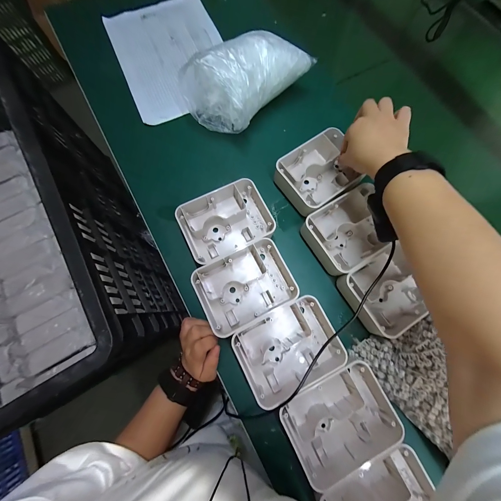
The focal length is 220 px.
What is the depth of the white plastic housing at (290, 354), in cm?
29.8
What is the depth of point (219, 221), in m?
0.32
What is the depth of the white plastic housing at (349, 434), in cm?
27.9
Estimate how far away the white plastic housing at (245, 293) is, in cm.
31.6
